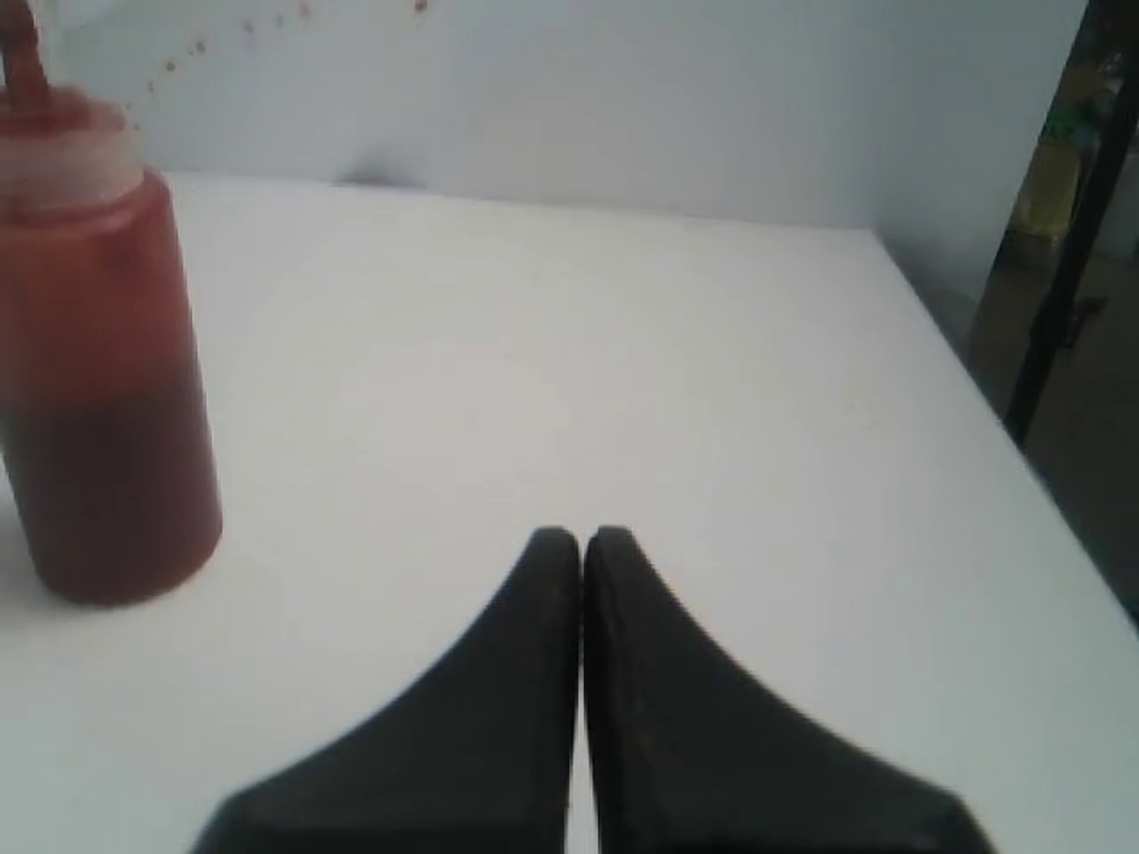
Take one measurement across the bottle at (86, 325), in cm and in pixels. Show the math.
Actual span ≈ 19.2 cm
Edges: (49, 85), (130, 601)
Span in the image = √((130 - 49)² + (601 - 85)²) = 522 px
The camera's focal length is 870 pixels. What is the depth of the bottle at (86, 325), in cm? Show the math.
Distance from the camera = focal length × actual span / span in the image = 870 × 19.2 / 522 = 32.0 cm
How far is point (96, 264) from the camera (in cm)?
28.2
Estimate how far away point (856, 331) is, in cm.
60.5
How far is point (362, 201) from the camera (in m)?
0.713
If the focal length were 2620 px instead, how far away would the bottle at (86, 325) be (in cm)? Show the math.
Distance from the camera = focal length × actual span / span in the image = 2620 × 19.2 / 522 = 96.4 cm
